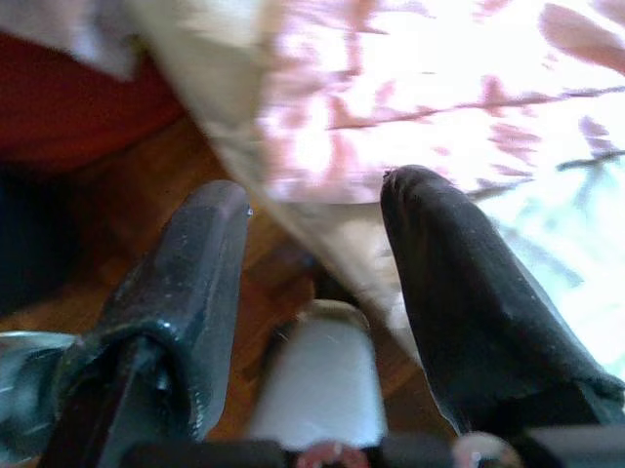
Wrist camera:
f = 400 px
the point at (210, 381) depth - 0.06 m.
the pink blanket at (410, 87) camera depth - 0.24 m.
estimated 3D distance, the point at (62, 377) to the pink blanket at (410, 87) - 0.23 m.
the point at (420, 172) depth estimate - 0.09 m.
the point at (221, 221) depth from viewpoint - 0.07 m.
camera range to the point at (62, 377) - 0.06 m.
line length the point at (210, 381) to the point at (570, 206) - 0.28 m.
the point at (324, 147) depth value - 0.25 m.
